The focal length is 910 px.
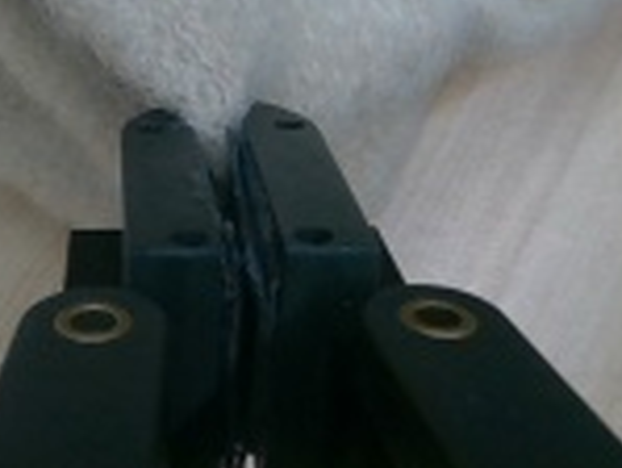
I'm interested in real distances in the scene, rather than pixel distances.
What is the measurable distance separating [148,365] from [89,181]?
0.077 metres

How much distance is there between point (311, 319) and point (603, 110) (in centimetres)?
11.4

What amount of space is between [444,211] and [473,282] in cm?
1.3

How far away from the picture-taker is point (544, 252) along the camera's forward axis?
0.172 m

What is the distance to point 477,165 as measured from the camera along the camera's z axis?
171 mm

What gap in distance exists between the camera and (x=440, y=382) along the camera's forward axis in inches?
2.81

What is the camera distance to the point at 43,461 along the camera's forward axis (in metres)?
0.059

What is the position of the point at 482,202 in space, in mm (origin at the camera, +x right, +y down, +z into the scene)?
(30, -6, 170)

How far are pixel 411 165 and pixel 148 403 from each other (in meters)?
0.108

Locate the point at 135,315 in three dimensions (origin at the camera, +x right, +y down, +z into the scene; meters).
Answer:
(-0.015, 0.007, 0.076)

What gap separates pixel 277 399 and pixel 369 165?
7.8cm

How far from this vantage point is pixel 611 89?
181mm

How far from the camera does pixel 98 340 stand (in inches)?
2.85

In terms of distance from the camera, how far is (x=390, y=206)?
0.165 m

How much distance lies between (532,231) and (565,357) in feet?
0.074

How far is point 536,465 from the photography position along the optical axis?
6.4 centimetres

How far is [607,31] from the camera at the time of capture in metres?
0.183

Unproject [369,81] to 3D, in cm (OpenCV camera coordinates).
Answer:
(0.8, -2.3, 14.0)
